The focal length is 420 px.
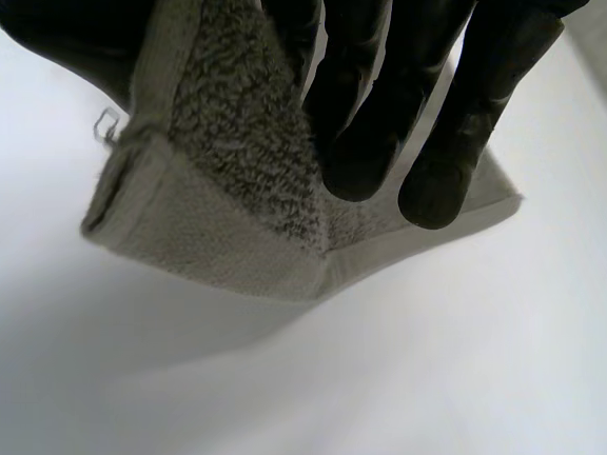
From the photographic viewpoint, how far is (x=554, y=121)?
517 millimetres

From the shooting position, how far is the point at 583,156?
521mm

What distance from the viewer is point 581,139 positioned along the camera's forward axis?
0.536 meters

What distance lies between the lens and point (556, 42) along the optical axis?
603mm

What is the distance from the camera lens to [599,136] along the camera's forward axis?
0.564 metres

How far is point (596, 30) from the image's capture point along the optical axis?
600 millimetres

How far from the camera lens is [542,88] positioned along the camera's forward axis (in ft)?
1.736

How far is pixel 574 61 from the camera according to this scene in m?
0.612
